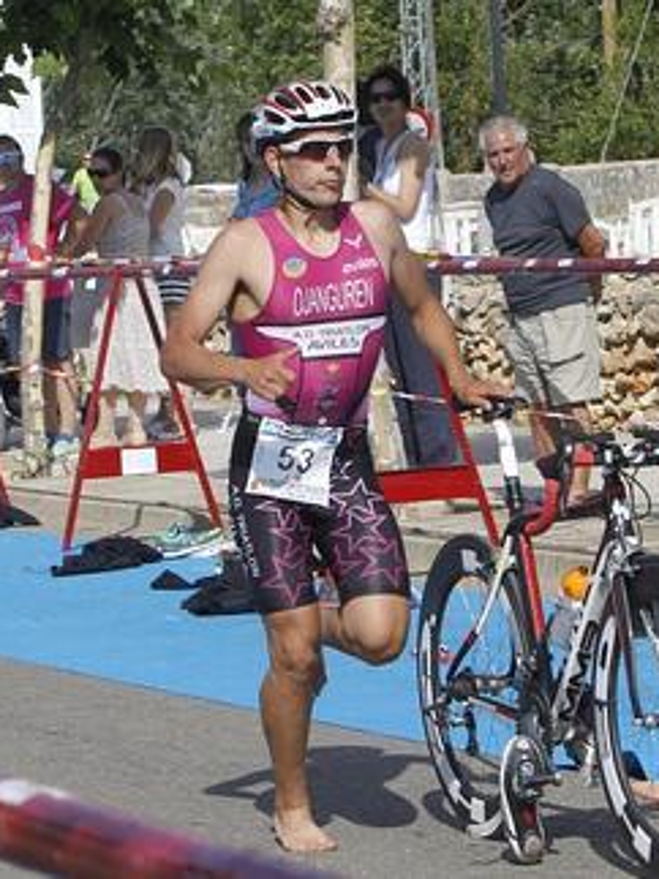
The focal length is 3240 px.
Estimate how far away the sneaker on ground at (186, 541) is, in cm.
1485.2
